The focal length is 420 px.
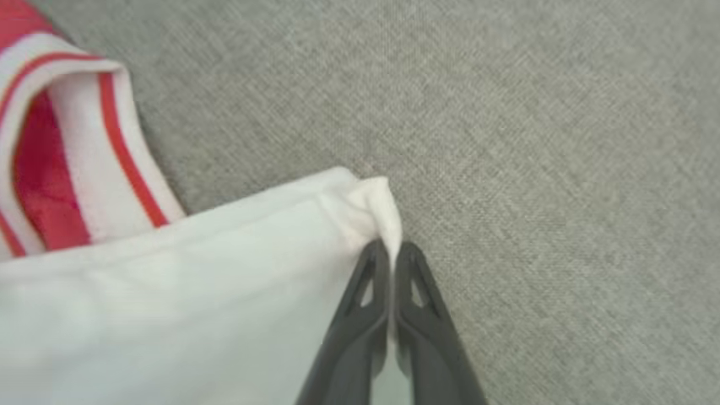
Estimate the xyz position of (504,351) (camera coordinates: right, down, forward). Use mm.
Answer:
(41, 42, 114)

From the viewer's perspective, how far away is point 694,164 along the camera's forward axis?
0.13 m

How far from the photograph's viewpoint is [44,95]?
104 millimetres

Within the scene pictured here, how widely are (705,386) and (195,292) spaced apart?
15.2cm

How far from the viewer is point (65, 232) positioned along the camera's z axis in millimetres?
103

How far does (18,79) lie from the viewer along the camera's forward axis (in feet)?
0.32

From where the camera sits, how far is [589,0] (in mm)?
135

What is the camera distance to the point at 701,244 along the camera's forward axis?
4.98 inches

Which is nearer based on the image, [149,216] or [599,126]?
[149,216]

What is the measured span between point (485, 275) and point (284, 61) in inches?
3.26

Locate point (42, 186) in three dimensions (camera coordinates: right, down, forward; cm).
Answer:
(-7.8, -0.4, 10.3)

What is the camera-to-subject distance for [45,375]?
0.314 ft

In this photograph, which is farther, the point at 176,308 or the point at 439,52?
the point at 439,52

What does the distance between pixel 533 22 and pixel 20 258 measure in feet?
0.51

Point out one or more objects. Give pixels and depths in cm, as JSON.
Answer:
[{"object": "white sleeve", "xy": [309, 233], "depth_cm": 10.5}]

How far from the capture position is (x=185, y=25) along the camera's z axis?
116 mm

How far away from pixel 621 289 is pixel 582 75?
68 mm
